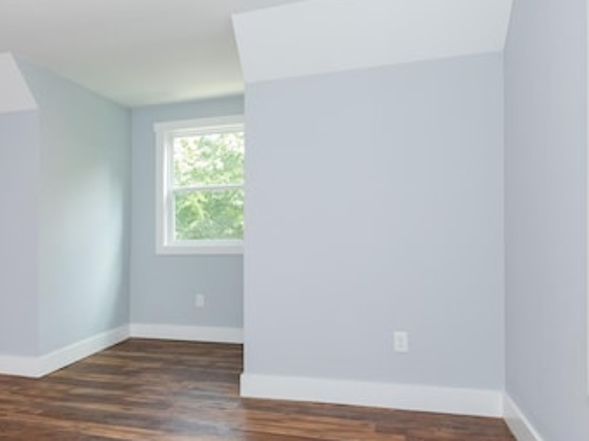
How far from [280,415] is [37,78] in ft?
9.73

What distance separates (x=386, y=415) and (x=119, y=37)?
113 inches

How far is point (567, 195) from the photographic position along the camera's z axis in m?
2.00

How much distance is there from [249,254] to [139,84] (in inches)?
77.3

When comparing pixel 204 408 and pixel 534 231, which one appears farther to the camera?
pixel 204 408

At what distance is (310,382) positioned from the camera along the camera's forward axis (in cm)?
309

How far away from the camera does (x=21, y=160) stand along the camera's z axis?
3.45 m

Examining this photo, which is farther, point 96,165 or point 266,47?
point 96,165

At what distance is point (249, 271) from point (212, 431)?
1.06 meters

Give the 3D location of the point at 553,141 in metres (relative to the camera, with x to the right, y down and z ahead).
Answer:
(0.98, -0.30, 2.18)

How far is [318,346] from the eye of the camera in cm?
311

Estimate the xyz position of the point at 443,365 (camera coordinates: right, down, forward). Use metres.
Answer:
(0.84, 0.86, 3.02)

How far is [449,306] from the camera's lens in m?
3.04

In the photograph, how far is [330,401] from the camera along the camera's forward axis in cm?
306

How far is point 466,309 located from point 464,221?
1.68 ft

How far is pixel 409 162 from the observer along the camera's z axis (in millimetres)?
3117

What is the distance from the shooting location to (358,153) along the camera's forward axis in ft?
10.3

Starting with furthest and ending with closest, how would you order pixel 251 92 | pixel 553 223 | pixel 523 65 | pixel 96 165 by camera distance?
pixel 96 165, pixel 251 92, pixel 523 65, pixel 553 223

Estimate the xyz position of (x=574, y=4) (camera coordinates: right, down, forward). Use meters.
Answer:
(0.95, -0.75, 1.99)

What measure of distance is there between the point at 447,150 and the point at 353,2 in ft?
3.25

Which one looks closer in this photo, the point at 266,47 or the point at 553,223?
the point at 553,223

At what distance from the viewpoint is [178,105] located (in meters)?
4.84

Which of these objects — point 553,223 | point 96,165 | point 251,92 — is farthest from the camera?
point 96,165
